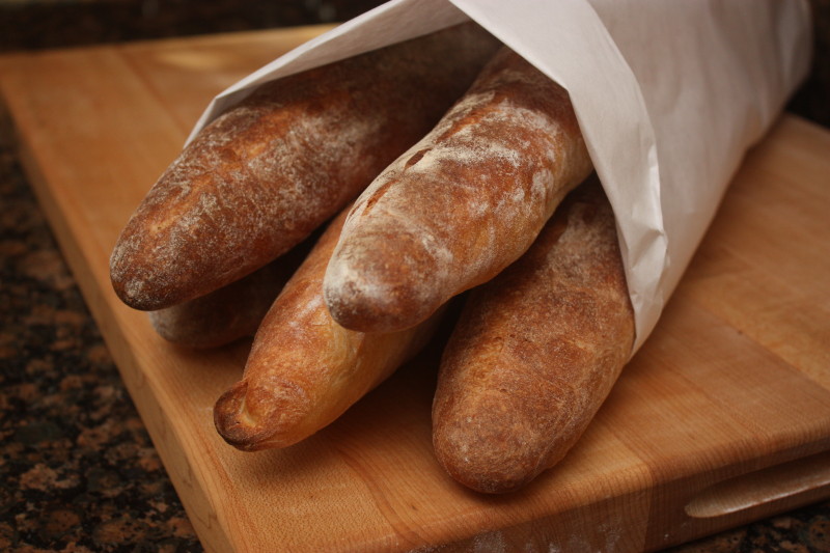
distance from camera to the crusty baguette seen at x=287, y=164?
about 25.1 in
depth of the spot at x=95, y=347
about 28.5 in
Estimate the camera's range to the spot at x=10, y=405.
about 26.3 in
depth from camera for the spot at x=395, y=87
about 27.3 in
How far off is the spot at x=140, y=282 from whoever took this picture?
about 23.3 in
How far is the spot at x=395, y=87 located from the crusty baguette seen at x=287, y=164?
about 3.3 in
